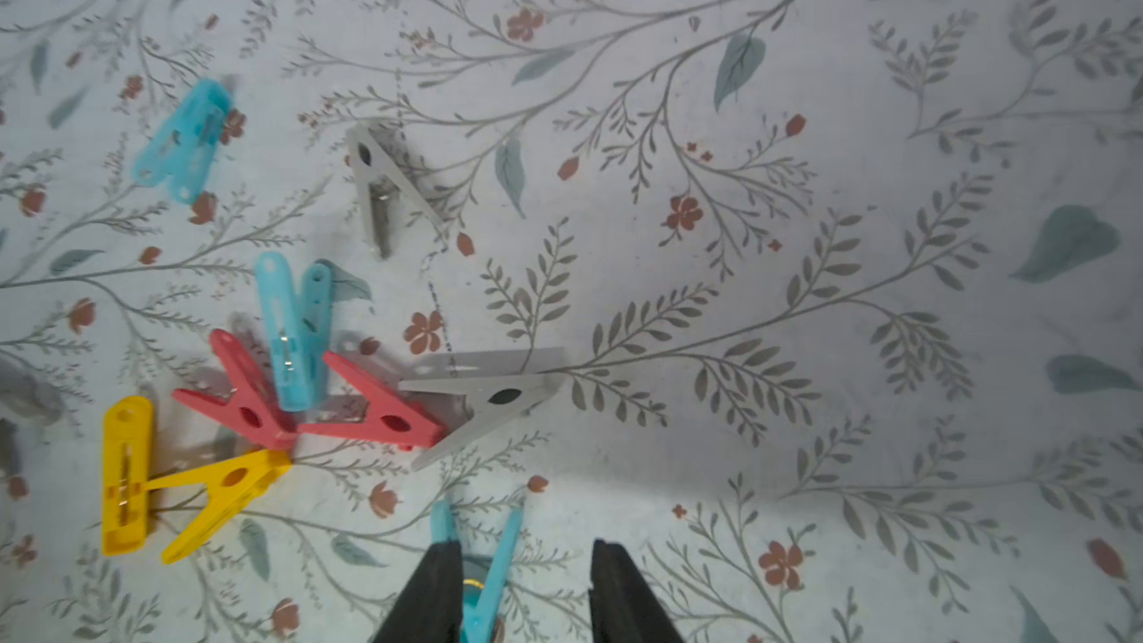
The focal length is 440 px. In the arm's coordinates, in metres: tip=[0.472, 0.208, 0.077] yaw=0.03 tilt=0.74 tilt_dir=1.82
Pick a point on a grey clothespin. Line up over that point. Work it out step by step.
Grey clothespin: at (380, 177)
Going straight down, the gripper lands at: (558, 526)
Gap right in the image ≈ -0.069 m
Gap up in the image ≈ 0.123 m
Image right, in the arm's axes = (cos(yaw), sin(yaw)) = (cos(0.03), sin(0.03)) = (1.000, 0.030)
Image up, in the arm's axes = (-sin(yaw), cos(yaw)) = (-0.030, 1.000)
Move = gap right × image right + gap up × image up = -0.069 × (1.000, 0.030) + 0.123 × (-0.030, 1.000) = (-0.073, 0.121) m
New position = tip + move = (0.472, 0.208) + (-0.073, 0.121) = (0.399, 0.329) m
Length of the move = √((-0.073)² + 0.121²) = 0.141 m
Lined up already (within 0.02 m)? 0.141 ≥ 0.02, so no
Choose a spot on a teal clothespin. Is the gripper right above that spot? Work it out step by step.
Teal clothespin: at (297, 318)
Going straight down, the gripper lands at: (558, 526)
Gap right in the image ≈ -0.094 m
Gap up in the image ≈ 0.067 m
Image right, in the arm's axes = (cos(yaw), sin(yaw)) = (cos(0.03), sin(0.03)) = (1.000, 0.030)
Image up, in the arm's axes = (-sin(yaw), cos(yaw)) = (-0.030, 1.000)
Move = gap right × image right + gap up × image up = -0.094 × (1.000, 0.030) + 0.067 × (-0.030, 1.000) = (-0.096, 0.064) m
New position = tip + move = (0.472, 0.208) + (-0.096, 0.064) = (0.376, 0.272) m
Length of the move = √((-0.096)² + 0.064²) = 0.115 m
Lined up (within 0.02 m)? 0.115 ≥ 0.02, so no
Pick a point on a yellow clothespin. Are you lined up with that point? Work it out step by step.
Yellow clothespin: at (241, 478)
Going straight down, the gripper lands at: (558, 526)
Gap right in the image ≈ -0.123 m
Gap up in the image ≈ 0.013 m
Image right, in the arm's axes = (cos(yaw), sin(yaw)) = (cos(0.03), sin(0.03)) = (1.000, 0.030)
Image up, in the arm's axes = (-sin(yaw), cos(yaw)) = (-0.030, 1.000)
Move = gap right × image right + gap up × image up = -0.123 × (1.000, 0.030) + 0.013 × (-0.030, 1.000) = (-0.123, 0.009) m
New position = tip + move = (0.472, 0.208) + (-0.123, 0.009) = (0.349, 0.217) m
Length of the move = √((-0.123)² + 0.009²) = 0.123 m
Lined up (within 0.02 m)? 0.123 ≥ 0.02, so no
